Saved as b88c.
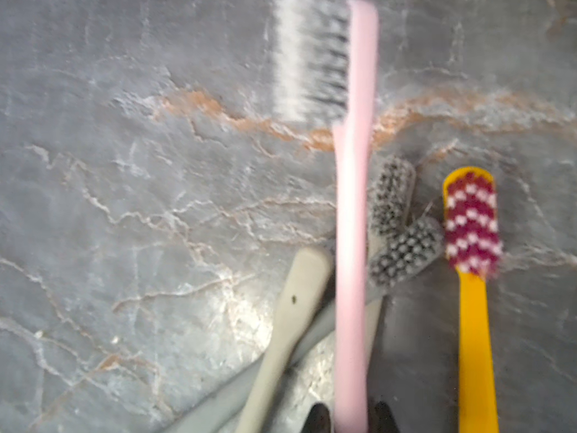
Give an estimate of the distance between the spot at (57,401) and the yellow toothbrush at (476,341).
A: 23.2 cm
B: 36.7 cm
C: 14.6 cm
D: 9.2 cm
C
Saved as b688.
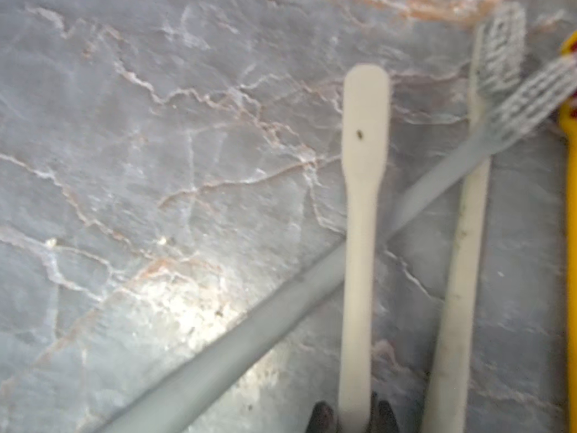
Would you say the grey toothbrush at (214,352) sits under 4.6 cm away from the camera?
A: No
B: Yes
A
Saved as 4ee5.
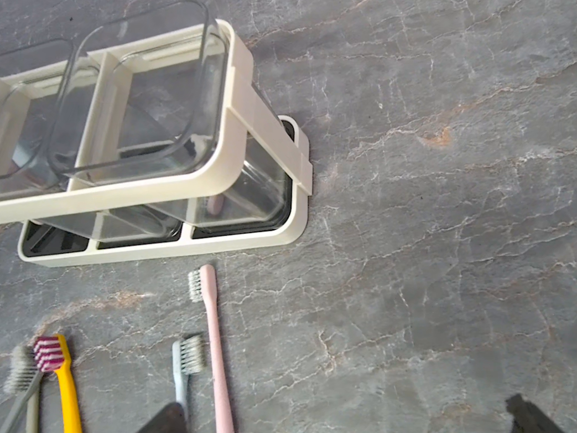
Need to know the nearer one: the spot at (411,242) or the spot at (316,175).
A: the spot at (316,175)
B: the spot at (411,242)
B
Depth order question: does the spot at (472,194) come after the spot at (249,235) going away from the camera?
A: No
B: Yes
A
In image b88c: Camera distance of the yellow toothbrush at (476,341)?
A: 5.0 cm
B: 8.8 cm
B
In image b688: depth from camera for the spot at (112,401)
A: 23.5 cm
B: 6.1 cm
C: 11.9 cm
C
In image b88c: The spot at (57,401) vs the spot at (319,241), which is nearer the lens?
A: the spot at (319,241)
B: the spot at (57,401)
A
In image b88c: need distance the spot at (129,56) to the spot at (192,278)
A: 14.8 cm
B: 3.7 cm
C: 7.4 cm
C
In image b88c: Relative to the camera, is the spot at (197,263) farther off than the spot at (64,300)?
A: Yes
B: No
B
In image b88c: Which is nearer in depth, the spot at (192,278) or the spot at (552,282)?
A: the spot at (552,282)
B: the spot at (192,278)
A
